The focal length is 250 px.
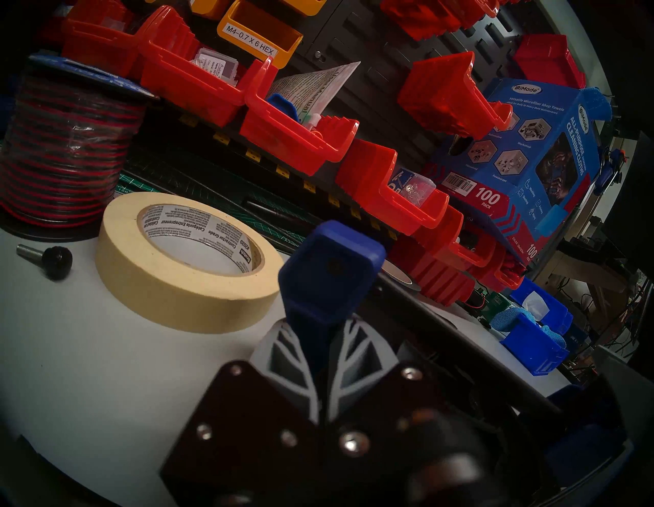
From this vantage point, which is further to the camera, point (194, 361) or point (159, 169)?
point (159, 169)

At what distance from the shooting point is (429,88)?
31.4 centimetres

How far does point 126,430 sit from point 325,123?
12.23 inches

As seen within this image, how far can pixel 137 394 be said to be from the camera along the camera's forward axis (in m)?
0.08

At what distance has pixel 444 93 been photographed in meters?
0.28

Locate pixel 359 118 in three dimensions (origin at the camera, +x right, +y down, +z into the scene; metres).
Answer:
(0.055, -0.228, 0.400)

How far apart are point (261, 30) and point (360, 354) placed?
0.40 meters

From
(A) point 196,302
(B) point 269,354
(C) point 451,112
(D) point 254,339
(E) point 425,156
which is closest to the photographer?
(B) point 269,354

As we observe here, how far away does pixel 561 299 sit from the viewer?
1.04 meters

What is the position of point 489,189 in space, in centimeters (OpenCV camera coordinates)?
(22.2, -8.9, 31.7)

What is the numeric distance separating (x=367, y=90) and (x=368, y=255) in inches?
15.63

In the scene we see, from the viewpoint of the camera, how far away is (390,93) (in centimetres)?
38.9

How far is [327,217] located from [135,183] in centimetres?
38.3

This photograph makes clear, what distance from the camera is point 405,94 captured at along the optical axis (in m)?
0.37

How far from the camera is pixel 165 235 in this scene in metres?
0.17

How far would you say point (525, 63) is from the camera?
382 mm

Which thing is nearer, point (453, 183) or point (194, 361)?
point (194, 361)

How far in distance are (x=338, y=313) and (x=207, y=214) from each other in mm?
136

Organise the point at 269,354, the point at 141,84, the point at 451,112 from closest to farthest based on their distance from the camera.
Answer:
the point at 269,354, the point at 141,84, the point at 451,112

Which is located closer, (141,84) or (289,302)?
(289,302)

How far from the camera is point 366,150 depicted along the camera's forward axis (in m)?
0.32

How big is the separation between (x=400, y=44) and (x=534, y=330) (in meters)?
0.57

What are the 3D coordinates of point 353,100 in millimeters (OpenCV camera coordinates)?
(43, -249, 382)
